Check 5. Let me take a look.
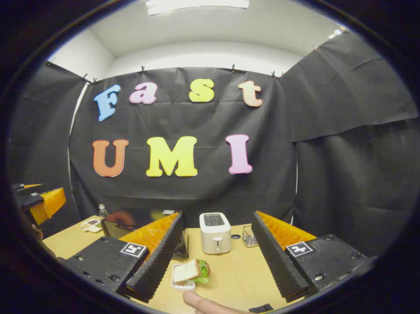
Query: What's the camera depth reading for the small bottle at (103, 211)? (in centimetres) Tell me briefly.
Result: About 49.3 centimetres from the camera.
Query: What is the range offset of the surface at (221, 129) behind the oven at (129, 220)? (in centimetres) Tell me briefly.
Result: Just about 50.5 centimetres.
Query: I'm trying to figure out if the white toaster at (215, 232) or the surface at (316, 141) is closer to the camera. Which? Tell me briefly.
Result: The white toaster at (215, 232).
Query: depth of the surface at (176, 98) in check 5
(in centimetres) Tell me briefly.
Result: About 96.1 centimetres from the camera.
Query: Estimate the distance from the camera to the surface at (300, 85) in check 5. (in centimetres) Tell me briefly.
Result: Maybe 76.8 centimetres.
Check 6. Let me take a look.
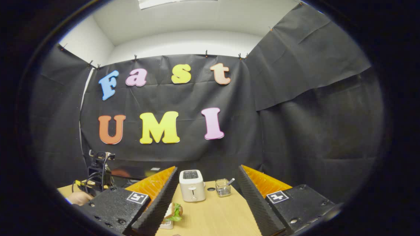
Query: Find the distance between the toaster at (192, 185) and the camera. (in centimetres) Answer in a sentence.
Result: It's 51.3 centimetres away.
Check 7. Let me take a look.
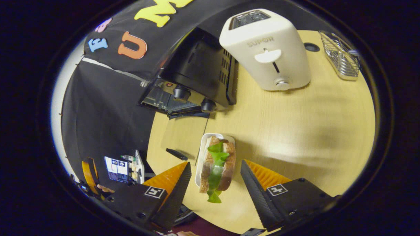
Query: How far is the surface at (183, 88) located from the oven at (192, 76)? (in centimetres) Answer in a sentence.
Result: That's roughly 3.0 centimetres.
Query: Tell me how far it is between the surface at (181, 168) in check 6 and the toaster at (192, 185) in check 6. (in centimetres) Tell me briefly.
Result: Close to 43.2 centimetres.
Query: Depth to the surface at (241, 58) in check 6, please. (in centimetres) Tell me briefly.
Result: Approximately 124.6 centimetres.
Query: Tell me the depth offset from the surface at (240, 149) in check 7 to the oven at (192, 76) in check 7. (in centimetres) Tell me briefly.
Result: -4.5 centimetres, approximately.
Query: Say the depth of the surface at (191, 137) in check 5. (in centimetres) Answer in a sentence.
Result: That's 96.0 centimetres.
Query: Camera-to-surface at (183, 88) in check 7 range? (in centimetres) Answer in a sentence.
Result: I'd estimate 17.8 centimetres.
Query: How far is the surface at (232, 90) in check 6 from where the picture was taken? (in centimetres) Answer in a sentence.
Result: The depth is 111.3 centimetres.
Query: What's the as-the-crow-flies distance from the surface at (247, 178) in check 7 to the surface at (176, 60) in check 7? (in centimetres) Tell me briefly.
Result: Close to 22.3 centimetres.
